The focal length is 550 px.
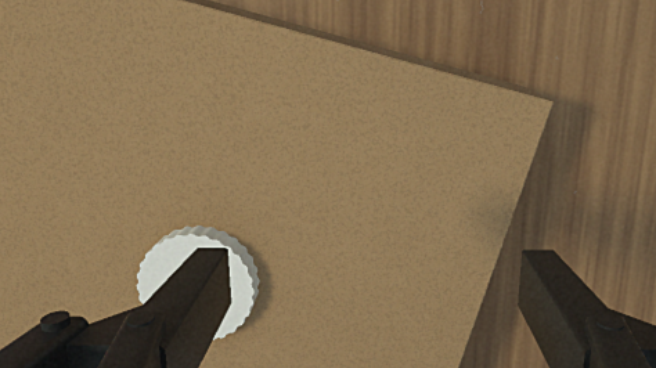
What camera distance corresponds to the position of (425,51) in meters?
0.299

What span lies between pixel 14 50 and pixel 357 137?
163 millimetres

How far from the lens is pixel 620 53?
0.288 meters

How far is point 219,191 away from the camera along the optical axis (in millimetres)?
273

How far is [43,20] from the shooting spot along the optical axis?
0.258 meters

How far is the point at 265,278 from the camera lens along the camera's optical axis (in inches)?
11.19

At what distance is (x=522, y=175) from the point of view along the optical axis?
0.834ft

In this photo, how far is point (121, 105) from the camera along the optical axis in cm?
26.6

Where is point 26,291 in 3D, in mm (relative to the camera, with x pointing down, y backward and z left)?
(55, -301, 155)

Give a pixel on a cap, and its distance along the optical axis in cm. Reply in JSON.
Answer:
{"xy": [180, 248], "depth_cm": 27.2}

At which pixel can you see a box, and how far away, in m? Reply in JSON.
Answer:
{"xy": [252, 157], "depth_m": 0.266}

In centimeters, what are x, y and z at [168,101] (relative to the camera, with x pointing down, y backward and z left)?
(-3.9, -26.3, 7.4)

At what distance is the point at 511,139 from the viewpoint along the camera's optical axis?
0.250 metres

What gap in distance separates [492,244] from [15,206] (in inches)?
9.31
